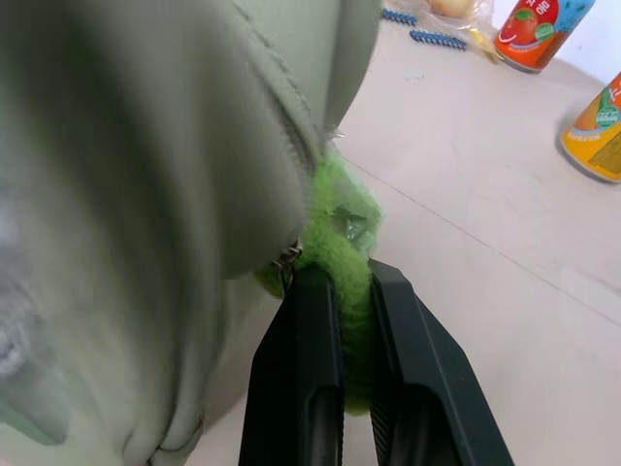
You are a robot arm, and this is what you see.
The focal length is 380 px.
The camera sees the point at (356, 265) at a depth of 7.7 cm.
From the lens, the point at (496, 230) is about 24.0 cm away.
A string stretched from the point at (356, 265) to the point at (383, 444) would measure 3.2 cm.
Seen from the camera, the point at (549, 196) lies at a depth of 28.0 cm.
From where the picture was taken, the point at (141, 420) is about 9.1 cm away.
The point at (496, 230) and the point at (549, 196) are 7.6 cm apart.
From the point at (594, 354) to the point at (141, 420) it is 22.2 cm.
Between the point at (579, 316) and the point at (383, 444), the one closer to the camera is the point at (383, 444).
